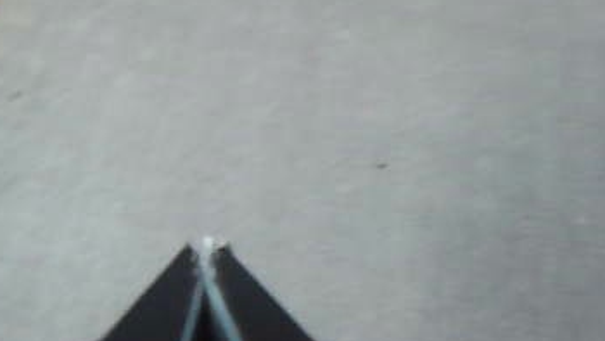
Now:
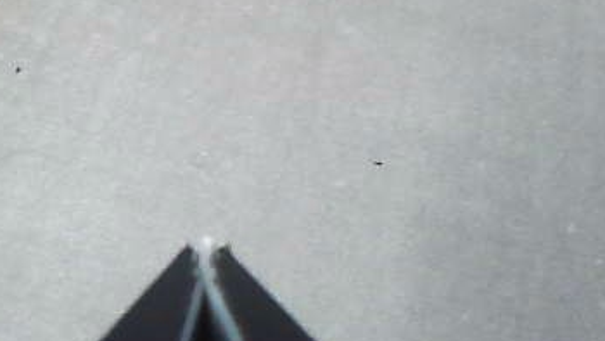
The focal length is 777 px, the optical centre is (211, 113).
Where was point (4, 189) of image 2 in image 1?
[9, 216]
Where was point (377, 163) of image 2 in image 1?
[381, 166]
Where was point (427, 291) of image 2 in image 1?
[440, 291]
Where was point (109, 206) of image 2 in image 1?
[115, 227]
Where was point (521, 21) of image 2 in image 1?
[514, 14]
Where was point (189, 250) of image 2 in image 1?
on the gripper
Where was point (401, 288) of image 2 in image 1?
[413, 289]
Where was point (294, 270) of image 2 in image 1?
[305, 279]
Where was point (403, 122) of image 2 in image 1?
[404, 122]
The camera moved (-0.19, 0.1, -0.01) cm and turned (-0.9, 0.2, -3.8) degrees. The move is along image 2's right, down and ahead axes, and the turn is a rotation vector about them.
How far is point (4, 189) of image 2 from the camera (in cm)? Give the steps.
Match in image 1: (9, 216)
Lens distortion: small
Corrected for the turn = (9, 216) rotated by (0.9, -0.2, 3.8) degrees = (0, 190)
Shift in x = 0 - 4 = -4 px, too small to triangulate
Depth ~ 47.8 cm
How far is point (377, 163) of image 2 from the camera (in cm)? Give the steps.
Match in image 1: (381, 166)
Lens distortion: small
Corrected for the turn = (381, 166) rotated by (0.9, -0.2, 3.8) degrees = (375, 165)
Shift in x = 375 - 377 = -2 px, too small to triangulate
Depth ~ 50.3 cm
